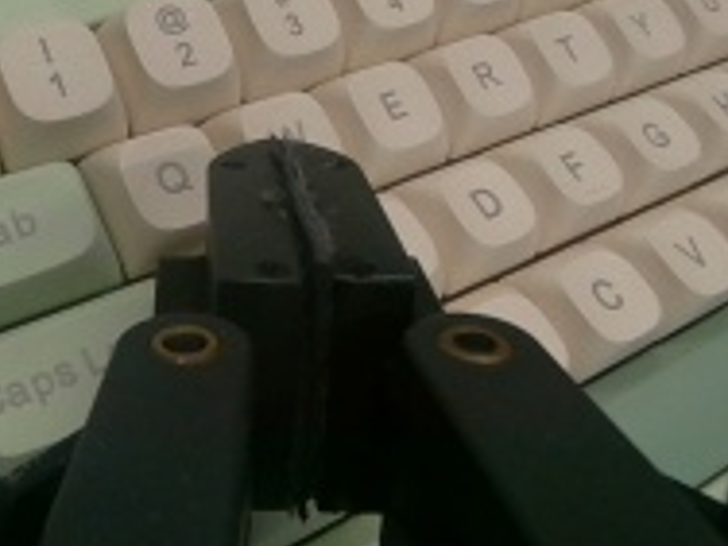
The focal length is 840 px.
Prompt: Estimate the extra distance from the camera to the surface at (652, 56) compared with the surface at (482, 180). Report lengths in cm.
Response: 2.6 cm more distance.

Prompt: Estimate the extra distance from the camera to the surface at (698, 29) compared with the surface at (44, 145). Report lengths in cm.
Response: 6.1 cm more distance.

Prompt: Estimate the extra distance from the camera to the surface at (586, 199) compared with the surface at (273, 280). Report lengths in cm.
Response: 5.7 cm more distance.

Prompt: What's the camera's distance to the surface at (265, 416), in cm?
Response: Roughly 8.0 cm from the viewpoint.

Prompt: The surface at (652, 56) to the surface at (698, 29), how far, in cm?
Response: Looks like 1.6 cm.

